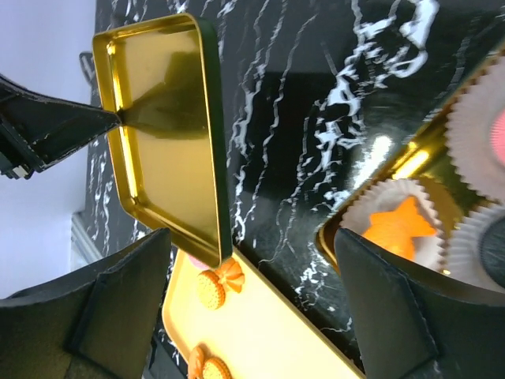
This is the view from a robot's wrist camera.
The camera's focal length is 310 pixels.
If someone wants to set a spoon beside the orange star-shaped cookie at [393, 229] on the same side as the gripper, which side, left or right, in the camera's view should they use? left
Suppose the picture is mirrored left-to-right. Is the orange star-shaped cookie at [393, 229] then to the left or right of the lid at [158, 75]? left
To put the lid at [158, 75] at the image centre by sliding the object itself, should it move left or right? right
